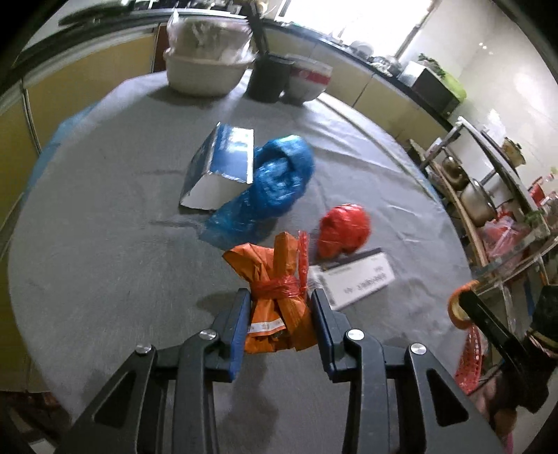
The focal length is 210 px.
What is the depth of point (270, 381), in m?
0.146
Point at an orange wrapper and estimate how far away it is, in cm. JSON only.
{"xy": [281, 320], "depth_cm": 10.6}
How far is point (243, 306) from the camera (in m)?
0.099
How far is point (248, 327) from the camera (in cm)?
9.9
